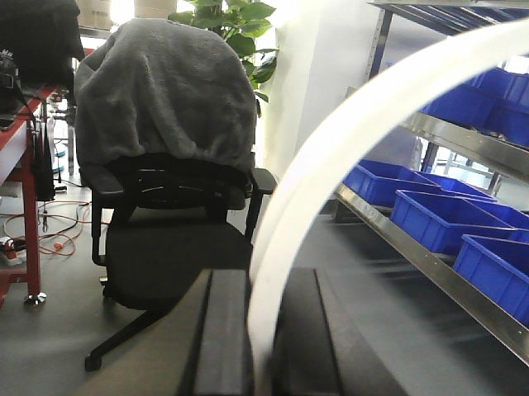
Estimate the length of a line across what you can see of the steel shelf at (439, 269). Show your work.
Actual size ≈ 9.7 cm
Edge pixels: (430, 280), (445, 262)
Size in the image = √((445 − 430)² + (280 − 262)²) = 23 px
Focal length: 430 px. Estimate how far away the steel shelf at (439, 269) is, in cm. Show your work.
Depth = focal length × actual size ÷ size in the image = 430 × 9.7 ÷ 23 = 181.3 cm
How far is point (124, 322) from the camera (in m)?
1.61
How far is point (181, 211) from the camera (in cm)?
169.4
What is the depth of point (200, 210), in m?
1.72
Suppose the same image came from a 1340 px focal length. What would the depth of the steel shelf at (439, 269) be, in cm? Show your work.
Depth = focal length × actual size ÷ size in the image = 1340 × 9.7 ÷ 23 = 565.1 cm
